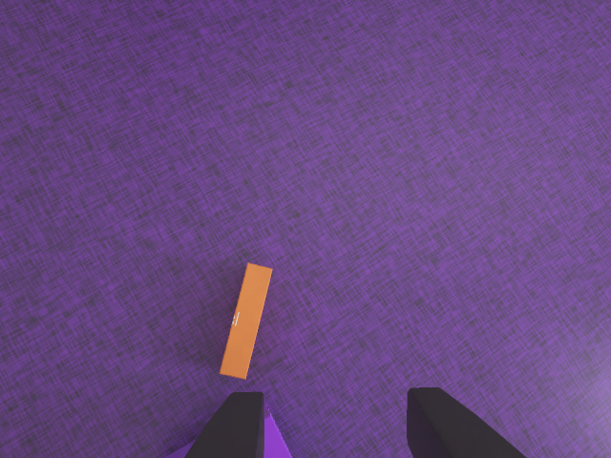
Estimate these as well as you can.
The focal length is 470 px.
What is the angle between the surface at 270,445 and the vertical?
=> around 90 deg
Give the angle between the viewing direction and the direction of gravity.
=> around 14 deg
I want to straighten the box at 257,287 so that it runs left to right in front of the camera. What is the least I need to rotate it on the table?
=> around 77 deg
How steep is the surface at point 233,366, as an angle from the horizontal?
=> around 0 deg
